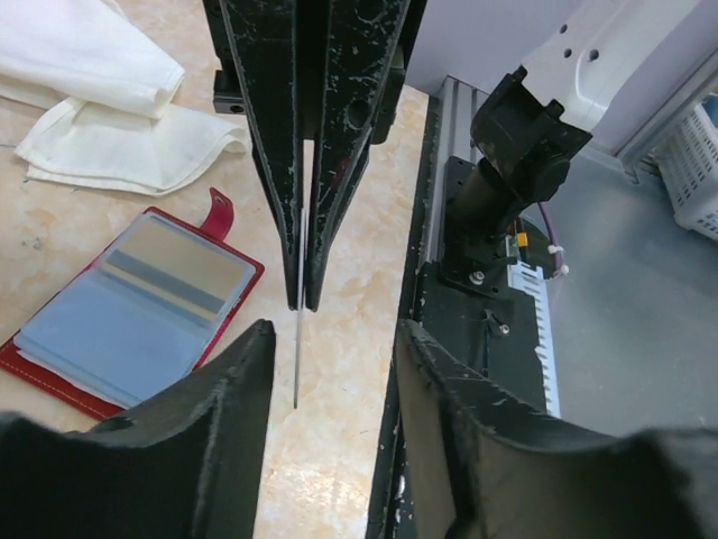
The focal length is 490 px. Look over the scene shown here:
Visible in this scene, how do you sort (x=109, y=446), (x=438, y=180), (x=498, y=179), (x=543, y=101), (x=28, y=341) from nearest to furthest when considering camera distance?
(x=109, y=446) → (x=28, y=341) → (x=543, y=101) → (x=498, y=179) → (x=438, y=180)

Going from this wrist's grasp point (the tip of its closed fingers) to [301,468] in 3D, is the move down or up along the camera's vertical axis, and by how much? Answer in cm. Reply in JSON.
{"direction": "down", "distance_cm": 10.4}

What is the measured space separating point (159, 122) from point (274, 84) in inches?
12.49

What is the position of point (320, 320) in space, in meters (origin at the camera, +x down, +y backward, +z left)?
(0.039, -0.370, 0.030)

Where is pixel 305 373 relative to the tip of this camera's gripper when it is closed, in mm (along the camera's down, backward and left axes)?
(53, -189, 30)

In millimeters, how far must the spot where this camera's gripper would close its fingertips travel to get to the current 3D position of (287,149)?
63

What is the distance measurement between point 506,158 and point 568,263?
18.2 centimetres

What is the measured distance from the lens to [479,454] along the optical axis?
0.221 feet

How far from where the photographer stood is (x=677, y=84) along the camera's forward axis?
67.8 cm

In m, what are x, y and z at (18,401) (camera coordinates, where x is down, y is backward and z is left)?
(0.074, -0.258, 0.190)

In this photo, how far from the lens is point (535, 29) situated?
2.178 ft

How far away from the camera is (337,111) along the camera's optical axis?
0.15 m

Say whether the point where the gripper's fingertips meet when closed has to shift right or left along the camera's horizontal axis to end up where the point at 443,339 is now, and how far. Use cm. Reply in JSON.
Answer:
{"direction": "right", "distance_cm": 7.7}

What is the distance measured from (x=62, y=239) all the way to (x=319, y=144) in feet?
0.85

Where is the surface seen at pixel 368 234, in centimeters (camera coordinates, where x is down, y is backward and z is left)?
(-3.3, -45.2, -0.8)

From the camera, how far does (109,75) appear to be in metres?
0.39

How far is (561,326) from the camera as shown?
0.47m

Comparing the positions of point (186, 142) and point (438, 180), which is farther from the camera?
point (438, 180)

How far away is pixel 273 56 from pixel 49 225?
0.901ft

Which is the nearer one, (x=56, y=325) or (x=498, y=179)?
(x=56, y=325)

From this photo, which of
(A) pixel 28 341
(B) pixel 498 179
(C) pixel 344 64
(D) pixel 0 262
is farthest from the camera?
(B) pixel 498 179

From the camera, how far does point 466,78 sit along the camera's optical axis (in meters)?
0.73

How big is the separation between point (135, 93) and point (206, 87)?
12.0cm

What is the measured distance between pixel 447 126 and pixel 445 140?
1.43 inches

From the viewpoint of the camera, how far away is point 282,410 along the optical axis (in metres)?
0.32

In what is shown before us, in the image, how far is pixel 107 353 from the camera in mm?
284

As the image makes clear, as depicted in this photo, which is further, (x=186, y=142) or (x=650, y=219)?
(x=650, y=219)
